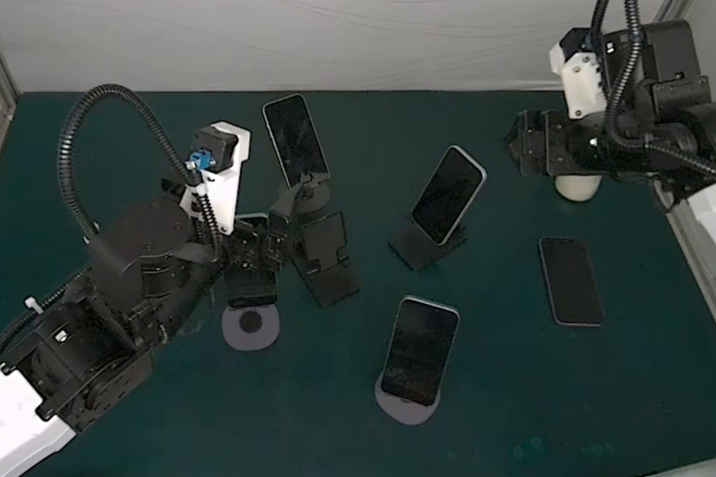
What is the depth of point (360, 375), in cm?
93.6
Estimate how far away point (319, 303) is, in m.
0.96
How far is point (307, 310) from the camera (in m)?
0.96
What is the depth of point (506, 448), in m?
0.83
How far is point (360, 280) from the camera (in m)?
0.99
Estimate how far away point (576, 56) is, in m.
0.65
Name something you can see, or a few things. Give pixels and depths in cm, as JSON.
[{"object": "grey round stand front", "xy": [413, 413], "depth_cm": 85.4}, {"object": "black round stand back", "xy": [308, 201], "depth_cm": 109.2}]
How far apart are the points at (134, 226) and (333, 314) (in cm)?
53.6
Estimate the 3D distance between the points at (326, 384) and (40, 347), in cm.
51.2
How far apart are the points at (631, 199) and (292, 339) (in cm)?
61.9
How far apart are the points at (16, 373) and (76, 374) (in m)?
0.04
